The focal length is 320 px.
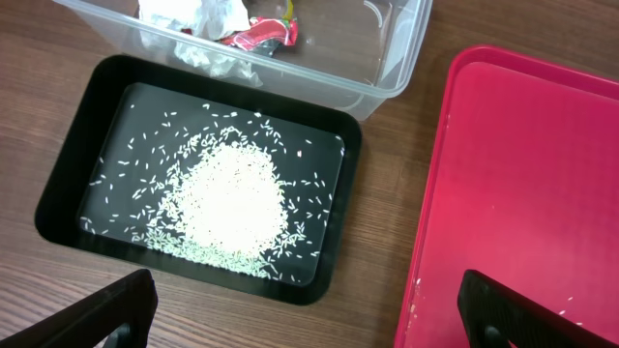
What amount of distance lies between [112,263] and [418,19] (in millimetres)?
369

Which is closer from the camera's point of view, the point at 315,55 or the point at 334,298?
the point at 334,298

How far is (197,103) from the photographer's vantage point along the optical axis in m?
0.343

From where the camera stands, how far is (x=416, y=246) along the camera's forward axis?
1.079 ft

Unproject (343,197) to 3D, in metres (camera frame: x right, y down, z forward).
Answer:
(0.035, 0.023, 0.323)

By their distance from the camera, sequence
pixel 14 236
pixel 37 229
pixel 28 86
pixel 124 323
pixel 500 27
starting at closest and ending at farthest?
pixel 124 323, pixel 37 229, pixel 14 236, pixel 28 86, pixel 500 27

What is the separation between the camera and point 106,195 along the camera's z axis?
32.3cm

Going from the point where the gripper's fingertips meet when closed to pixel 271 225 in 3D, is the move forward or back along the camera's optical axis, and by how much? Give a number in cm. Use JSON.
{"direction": "forward", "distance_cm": 23.0}

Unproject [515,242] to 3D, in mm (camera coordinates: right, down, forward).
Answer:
(225, 73, 340)

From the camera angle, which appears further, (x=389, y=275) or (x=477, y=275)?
(x=389, y=275)

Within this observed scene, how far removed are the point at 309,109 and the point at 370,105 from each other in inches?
2.43

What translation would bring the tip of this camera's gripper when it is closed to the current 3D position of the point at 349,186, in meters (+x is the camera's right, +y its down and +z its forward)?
(0.041, -0.023, 0.225)

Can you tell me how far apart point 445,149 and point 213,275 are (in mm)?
284

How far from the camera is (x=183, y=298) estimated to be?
0.311 m

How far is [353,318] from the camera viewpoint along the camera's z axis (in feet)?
1.040

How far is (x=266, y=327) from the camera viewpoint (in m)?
0.310

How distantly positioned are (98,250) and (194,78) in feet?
0.641

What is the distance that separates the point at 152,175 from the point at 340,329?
250 mm

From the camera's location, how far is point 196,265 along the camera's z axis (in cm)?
31.4

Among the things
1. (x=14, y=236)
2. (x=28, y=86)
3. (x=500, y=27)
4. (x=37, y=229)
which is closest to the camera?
(x=37, y=229)

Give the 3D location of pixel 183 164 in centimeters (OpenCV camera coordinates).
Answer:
(-13.4, -1.1, 33.1)

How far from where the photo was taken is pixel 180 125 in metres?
0.338

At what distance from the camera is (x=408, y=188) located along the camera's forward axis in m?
0.346

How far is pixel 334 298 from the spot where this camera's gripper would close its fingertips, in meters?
0.244

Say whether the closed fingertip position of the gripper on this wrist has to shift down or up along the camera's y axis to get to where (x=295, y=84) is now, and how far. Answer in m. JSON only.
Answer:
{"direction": "up", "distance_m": 0.115}

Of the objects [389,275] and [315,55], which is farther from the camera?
[315,55]

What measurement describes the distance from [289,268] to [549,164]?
1.047ft
